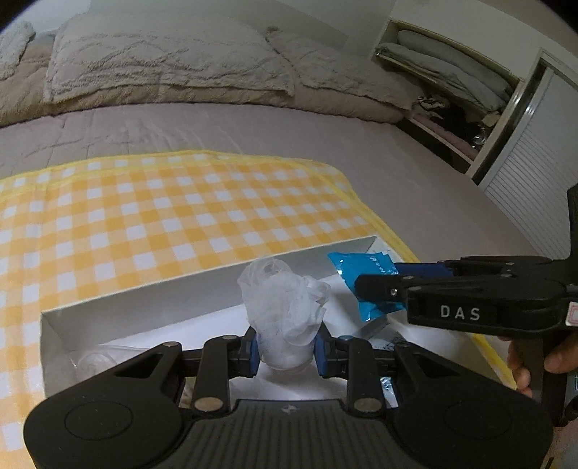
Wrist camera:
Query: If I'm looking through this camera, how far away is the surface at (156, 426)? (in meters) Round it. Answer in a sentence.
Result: From the lens, the surface at (156, 426) is about 0.05 meters away.
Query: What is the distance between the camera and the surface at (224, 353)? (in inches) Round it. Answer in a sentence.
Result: The surface at (224, 353) lies at roughly 4 inches from the camera.
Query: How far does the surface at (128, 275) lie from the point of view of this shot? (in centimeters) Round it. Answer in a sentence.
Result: The distance from the camera to the surface at (128, 275) is 20 centimeters.
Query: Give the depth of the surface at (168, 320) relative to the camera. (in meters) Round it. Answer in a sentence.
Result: The depth of the surface at (168, 320) is 0.18 meters.
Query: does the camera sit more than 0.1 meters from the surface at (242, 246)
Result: yep
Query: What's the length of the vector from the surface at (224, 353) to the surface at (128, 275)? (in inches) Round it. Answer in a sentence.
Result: The distance of the surface at (224, 353) from the surface at (128, 275) is about 6 inches.
